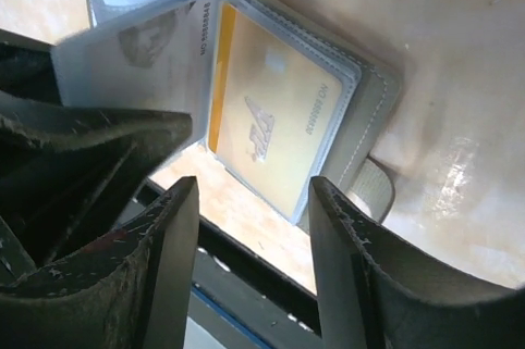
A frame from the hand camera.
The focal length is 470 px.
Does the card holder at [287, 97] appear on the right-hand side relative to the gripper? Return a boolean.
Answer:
True
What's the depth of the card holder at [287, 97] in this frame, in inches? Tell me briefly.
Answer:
Approximately 6.9 in.
